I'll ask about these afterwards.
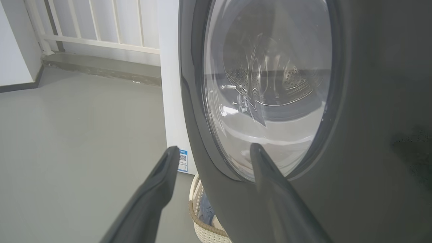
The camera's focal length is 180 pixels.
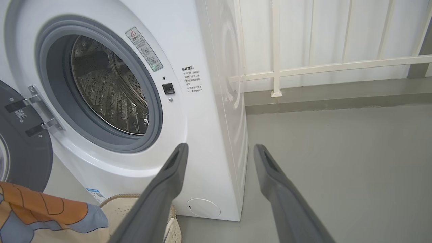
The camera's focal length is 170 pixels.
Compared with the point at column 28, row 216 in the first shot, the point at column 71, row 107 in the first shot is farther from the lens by 46.3 centimetres.
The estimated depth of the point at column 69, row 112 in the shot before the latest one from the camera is 92.1 centimetres.
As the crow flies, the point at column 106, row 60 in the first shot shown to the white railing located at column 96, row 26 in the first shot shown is 26.0 centimetres.
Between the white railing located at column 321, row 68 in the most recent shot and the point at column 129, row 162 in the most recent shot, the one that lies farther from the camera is the white railing located at column 321, row 68 in the most recent shot.
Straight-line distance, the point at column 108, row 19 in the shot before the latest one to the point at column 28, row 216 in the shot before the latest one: 120.5 centimetres.
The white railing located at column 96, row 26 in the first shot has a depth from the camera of 122.1 centimetres.
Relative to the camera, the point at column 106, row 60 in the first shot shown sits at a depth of 140.7 centimetres.
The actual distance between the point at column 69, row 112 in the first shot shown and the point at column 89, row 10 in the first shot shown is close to 75.1 centimetres.
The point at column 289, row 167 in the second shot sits 65.9 centimetres from the camera.
